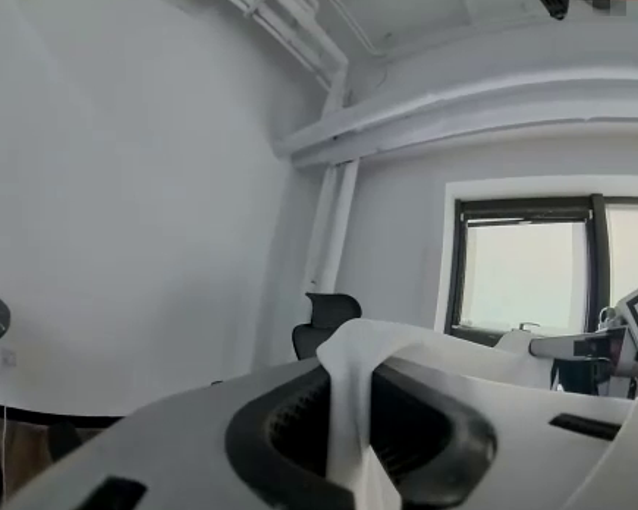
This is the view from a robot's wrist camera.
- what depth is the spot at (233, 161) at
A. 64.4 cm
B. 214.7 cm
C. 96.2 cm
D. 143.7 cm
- D.
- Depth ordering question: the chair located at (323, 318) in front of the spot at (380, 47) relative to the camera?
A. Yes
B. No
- A.
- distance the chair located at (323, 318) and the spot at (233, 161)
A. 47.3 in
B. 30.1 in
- A.
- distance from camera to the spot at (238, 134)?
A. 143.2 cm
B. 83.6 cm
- A.
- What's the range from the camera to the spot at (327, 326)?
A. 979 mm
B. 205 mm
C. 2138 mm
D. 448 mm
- A.
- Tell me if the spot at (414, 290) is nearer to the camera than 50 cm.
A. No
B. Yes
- A.
